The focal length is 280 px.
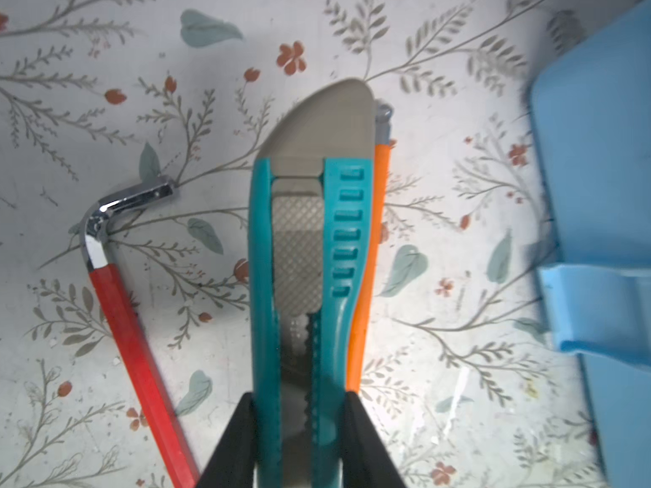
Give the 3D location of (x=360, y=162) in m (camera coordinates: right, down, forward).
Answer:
(0.009, -0.020, 0.076)

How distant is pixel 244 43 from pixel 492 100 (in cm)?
14.5

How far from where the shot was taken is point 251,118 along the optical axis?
149mm

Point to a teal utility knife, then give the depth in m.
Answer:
(300,264), 0.077 m

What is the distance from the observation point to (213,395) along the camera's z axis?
14.4cm

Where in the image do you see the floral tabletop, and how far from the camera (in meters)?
[24, 169], 0.125 meters

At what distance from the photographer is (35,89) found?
0.126m

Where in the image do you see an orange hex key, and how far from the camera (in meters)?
(368, 296), 0.152 meters

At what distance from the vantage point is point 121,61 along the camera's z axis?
13.5cm

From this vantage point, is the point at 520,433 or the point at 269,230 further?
the point at 520,433

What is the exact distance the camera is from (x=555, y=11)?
18.8cm

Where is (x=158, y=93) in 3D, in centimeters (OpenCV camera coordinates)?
(-8.6, -7.2, 13.9)

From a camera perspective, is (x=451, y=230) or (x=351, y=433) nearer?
(x=351, y=433)

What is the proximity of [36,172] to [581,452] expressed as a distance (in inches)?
13.56

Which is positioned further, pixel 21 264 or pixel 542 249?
pixel 542 249

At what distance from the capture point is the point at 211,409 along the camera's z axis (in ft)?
0.471

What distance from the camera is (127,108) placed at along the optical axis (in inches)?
5.33

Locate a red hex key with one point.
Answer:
(137, 344)

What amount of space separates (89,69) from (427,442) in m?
0.262

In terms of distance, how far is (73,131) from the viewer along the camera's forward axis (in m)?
0.130

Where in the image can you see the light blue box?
(614, 169)

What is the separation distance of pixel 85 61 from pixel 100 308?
0.381 ft
